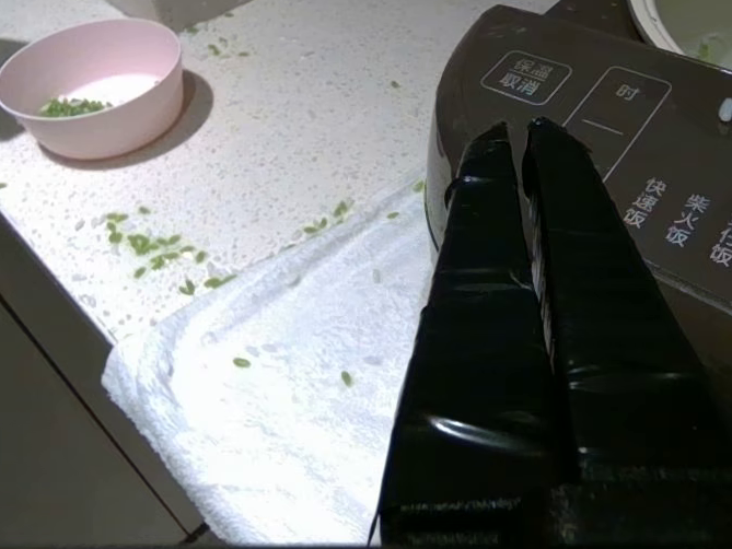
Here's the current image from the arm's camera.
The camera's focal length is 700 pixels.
[request] What does the bowl @ column 113, row 59 measure across?
[reply] About 12.1 cm
